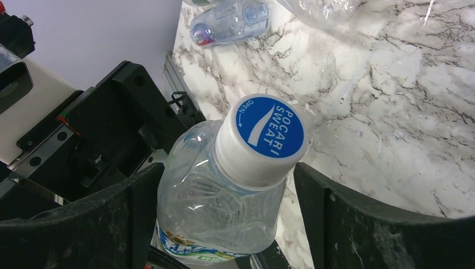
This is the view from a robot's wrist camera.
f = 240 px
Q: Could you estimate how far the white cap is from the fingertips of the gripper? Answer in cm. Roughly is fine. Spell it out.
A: Five centimetres
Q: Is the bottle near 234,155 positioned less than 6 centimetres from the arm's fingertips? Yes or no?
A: Yes
